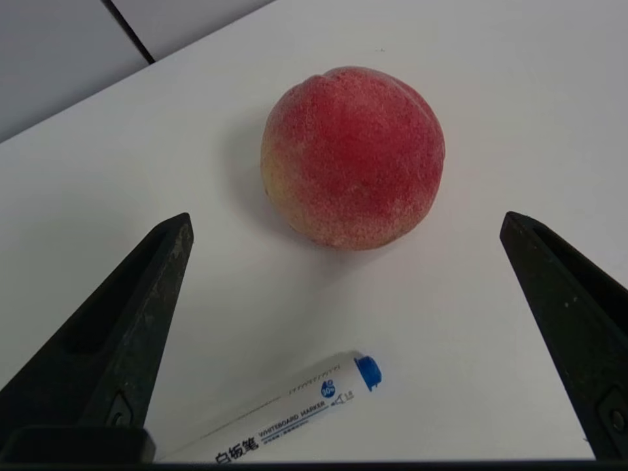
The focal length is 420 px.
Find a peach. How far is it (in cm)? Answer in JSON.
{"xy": [352, 148], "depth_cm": 14.9}
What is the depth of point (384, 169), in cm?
15.2
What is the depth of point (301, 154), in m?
0.155
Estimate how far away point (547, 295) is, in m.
0.101
